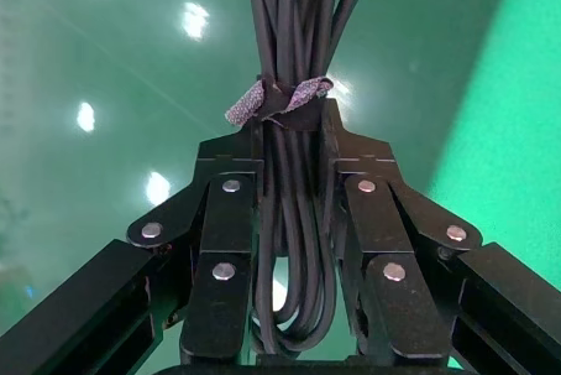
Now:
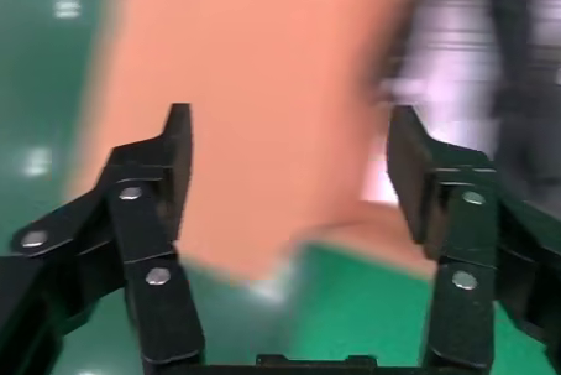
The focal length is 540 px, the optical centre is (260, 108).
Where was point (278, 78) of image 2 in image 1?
out of view
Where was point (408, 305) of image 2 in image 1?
out of view
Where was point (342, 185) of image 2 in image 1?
out of view
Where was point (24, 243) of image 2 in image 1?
on the gripper
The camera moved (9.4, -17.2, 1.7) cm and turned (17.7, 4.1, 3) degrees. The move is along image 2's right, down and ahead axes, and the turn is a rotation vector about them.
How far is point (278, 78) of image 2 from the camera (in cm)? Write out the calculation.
Same point in image 1: out of view, so can't triangulate
Depth by eye ≈ 36.5 cm
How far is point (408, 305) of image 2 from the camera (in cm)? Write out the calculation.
Same point in image 1: out of view, so can't triangulate
Depth by eye ≈ 33.0 cm
